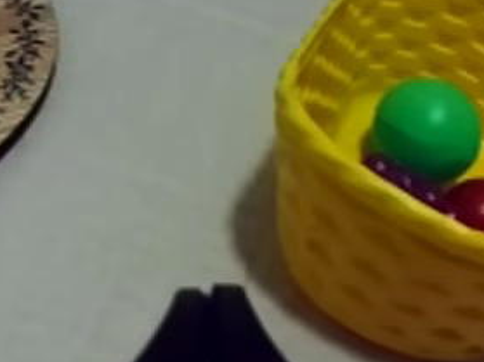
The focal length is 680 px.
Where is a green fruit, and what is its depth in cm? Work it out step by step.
Position in the image: (425, 132)
Opposite edges: (380, 102), (478, 151)
Size in pixels = sqrt((478 - 380)^2 + (151 - 102)^2) = 110 px
Real size: about 6.2 cm
Distance from the camera = focal length * real size / size in pixels = 680 * 6.2 / 110 = 38.3 cm
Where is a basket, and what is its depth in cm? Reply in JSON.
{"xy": [444, 291], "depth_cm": 25.5}
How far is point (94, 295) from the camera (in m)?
0.297
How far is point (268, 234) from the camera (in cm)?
34.4
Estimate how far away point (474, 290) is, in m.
0.249
